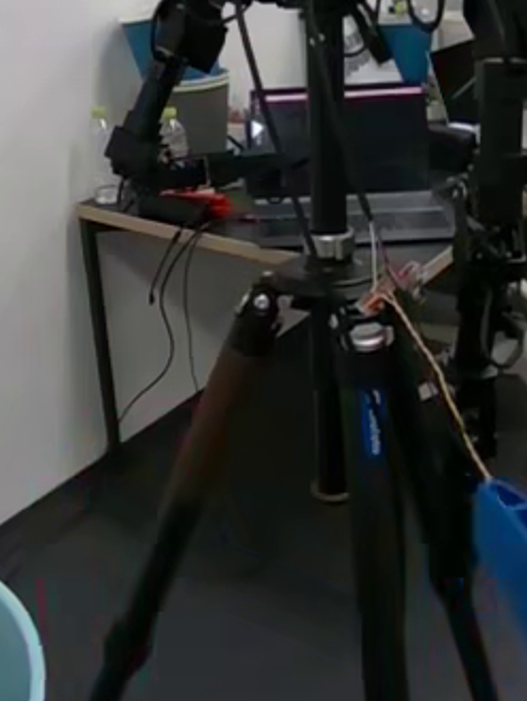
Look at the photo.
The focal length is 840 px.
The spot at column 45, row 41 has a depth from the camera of 159 centimetres.
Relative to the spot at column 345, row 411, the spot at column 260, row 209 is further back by 94 centimetres.
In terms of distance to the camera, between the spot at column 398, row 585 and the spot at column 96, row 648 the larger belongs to the spot at column 96, row 648.
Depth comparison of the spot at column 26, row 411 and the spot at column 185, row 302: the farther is the spot at column 185, row 302.
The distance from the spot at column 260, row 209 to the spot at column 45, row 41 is 55 centimetres.
